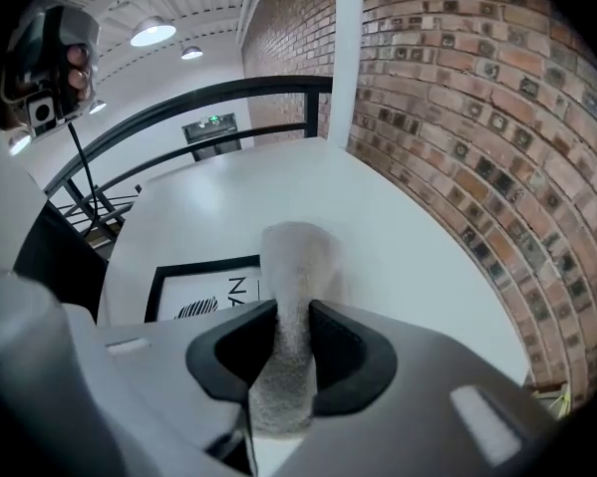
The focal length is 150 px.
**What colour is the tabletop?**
White

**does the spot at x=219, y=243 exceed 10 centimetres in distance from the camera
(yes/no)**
yes

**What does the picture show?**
A gripper holds a pale, soft cloth-like item over a white table with a black-framed sign on it, beside a brick wall and a dark railing.

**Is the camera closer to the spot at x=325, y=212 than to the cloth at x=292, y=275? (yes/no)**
no

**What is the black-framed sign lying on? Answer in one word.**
Table

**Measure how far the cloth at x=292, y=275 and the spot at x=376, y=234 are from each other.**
It comes to 14 centimetres.

